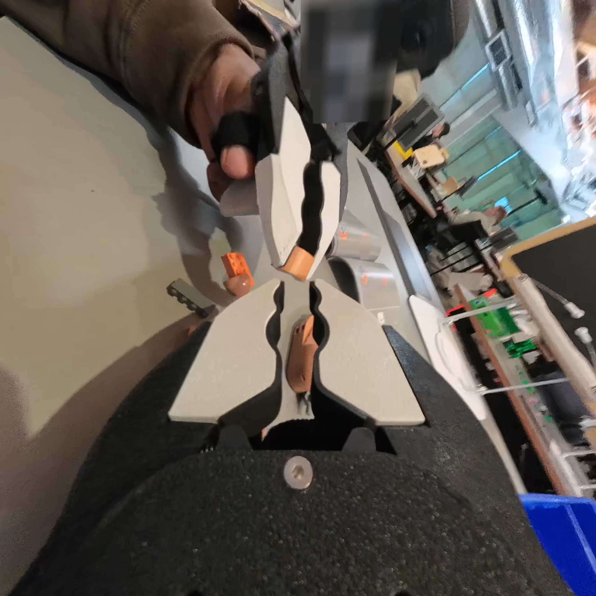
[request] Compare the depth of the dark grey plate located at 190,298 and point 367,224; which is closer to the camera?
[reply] The dark grey plate located at 190,298 is closest.
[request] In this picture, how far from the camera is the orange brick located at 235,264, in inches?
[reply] Approximately 8.3 inches.
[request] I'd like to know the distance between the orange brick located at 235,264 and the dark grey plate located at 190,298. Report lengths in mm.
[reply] Roughly 52 millimetres in a straight line.
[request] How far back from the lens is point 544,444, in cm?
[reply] Its depth is about 119.4 centimetres.
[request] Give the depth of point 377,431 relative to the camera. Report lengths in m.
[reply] 0.063 metres or so.
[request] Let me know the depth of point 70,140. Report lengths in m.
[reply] That's 0.175 metres.
